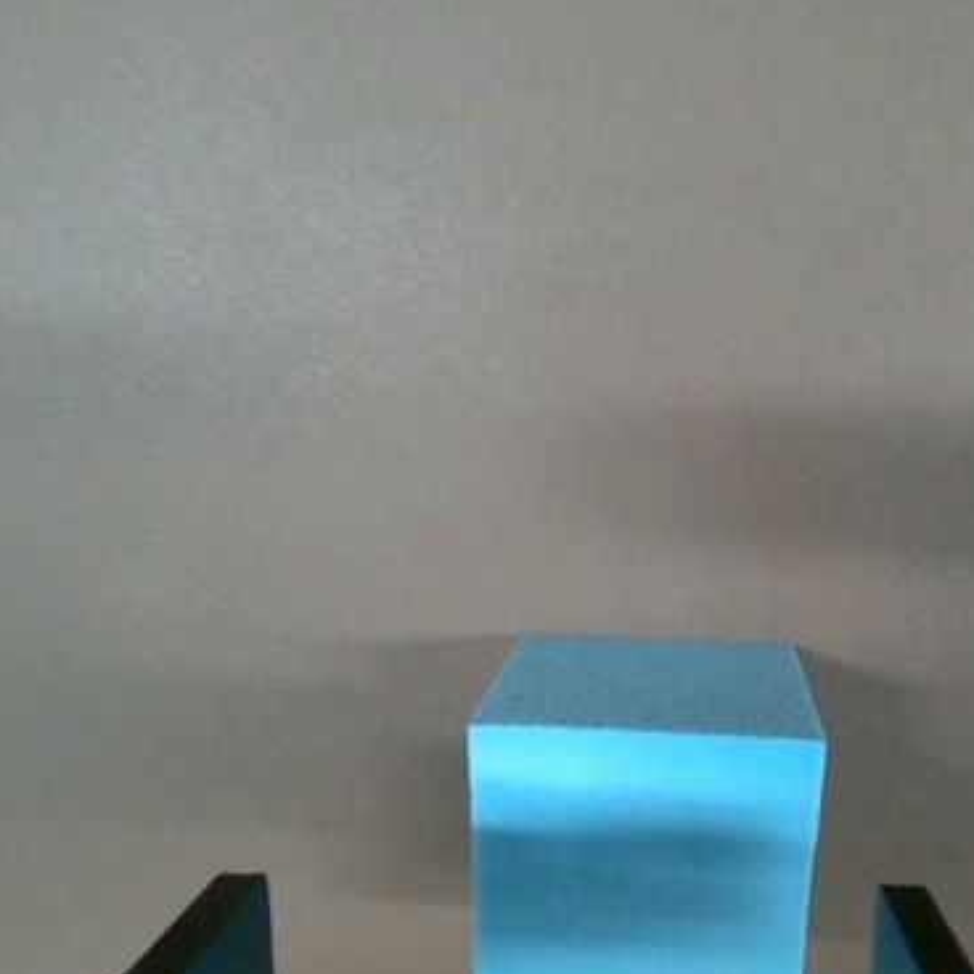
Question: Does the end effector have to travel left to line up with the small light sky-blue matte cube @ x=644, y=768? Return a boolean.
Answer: False

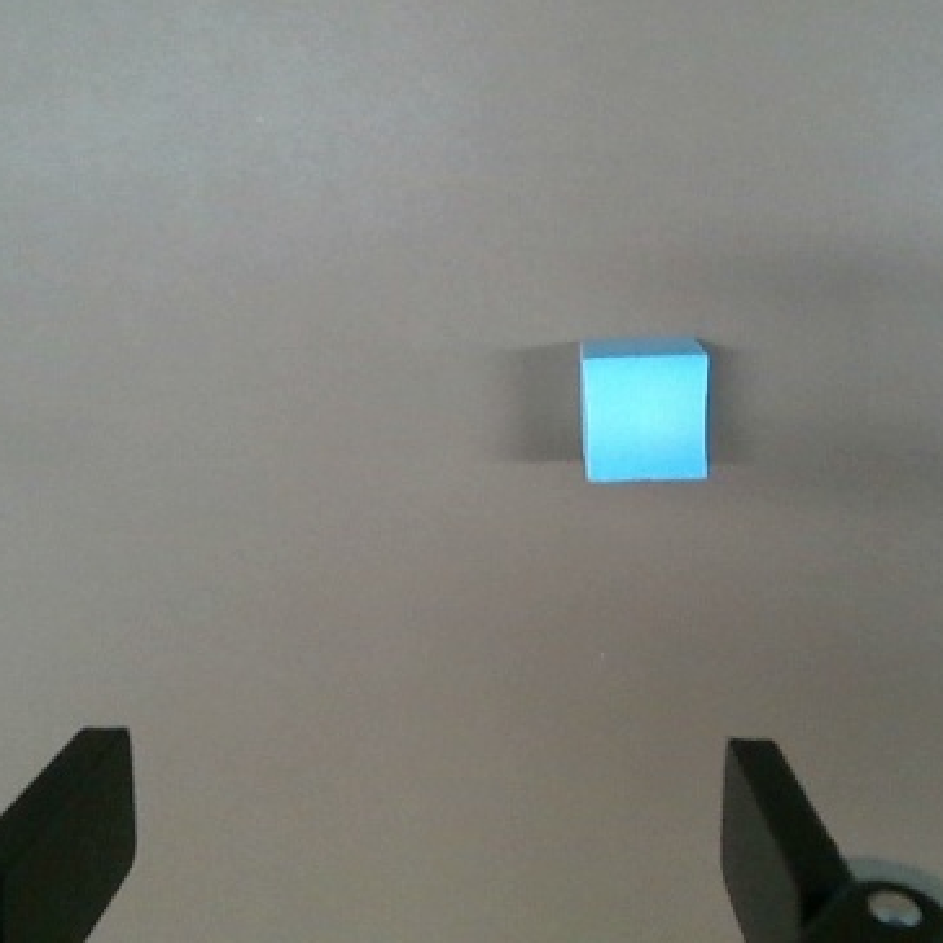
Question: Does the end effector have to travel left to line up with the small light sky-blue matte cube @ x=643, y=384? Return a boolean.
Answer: False

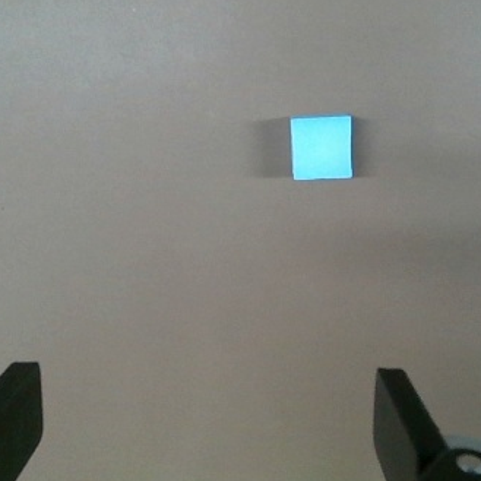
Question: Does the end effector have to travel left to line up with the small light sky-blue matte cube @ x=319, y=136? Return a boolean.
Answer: False

